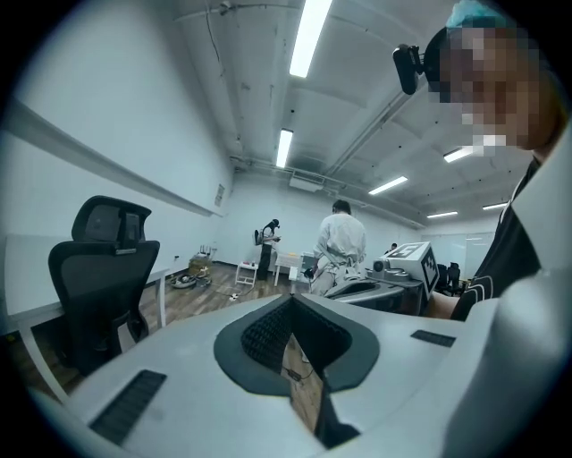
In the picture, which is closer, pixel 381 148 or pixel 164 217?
pixel 164 217

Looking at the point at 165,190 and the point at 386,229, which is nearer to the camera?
the point at 165,190

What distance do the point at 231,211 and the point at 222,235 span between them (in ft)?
2.606

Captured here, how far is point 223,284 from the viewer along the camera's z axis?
97.77 inches

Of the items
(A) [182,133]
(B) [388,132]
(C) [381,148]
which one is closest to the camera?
(A) [182,133]

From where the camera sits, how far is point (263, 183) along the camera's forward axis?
4.195 meters

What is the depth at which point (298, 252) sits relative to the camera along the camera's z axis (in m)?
4.155

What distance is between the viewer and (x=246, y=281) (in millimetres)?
2883

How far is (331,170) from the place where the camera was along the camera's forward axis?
11.695ft

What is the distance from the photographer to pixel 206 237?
317.1 cm

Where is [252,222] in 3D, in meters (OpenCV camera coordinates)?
(-1.076, -0.180, 4.056)

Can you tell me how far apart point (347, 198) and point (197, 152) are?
4.108 metres

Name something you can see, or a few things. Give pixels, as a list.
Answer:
- chair (98, 277)

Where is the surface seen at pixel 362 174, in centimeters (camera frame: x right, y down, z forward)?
(239.4, -170.8, 383.8)

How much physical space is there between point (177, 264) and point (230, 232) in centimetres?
191.5

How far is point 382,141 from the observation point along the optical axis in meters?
2.362

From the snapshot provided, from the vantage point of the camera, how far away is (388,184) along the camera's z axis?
2726mm

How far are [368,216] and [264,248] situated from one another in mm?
3900
